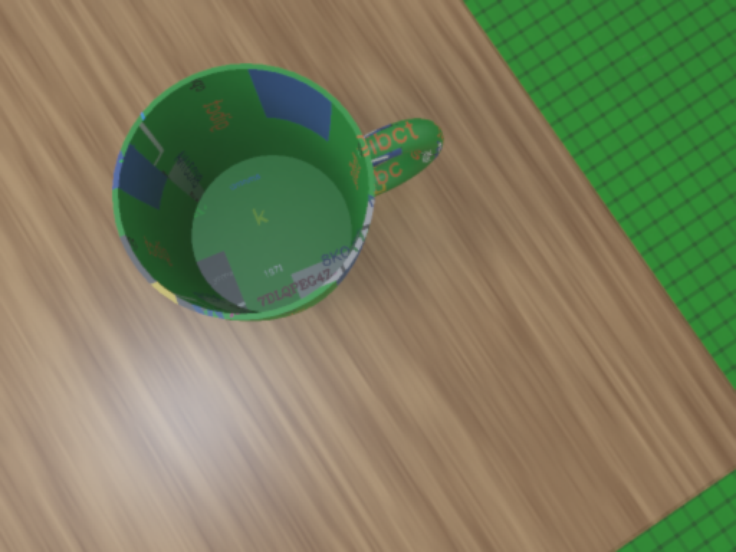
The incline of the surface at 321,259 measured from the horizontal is 0 deg.
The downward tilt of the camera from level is 82 deg.
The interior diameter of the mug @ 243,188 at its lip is 0.073 m.
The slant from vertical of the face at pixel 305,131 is 6 deg.
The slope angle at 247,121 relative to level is 84 deg.
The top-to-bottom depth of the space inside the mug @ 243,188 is 0.068 m.
